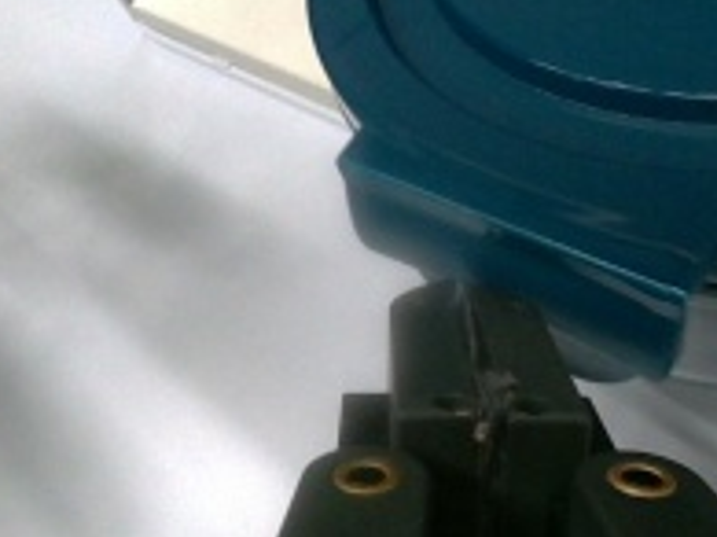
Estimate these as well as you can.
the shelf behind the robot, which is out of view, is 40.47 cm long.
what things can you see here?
a glossy blue lid-like object, a dark gripper, a cream-colored object and a white surface.
From the viewpoint of this shot, is the surface at <182, 163> under 20 centimeters away?
nope
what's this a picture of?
it's a close-up of a dark gripper right by the edge of a shiny blue lid-like object, over a white surface.
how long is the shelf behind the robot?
the shelf is 40.47 cm long.
Camera distance of the surface at <630, 27>, in centimeters? A rough figure will do.
10 centimeters or so.
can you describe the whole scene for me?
a dark gripper with two brass-colored rings comes in from the bottom, with its tip at the edge of a shiny teal-blue object with curved grooves. a pale cream object is partly in view at the top, and the white surface underneath has soft, blurry shadows on it.
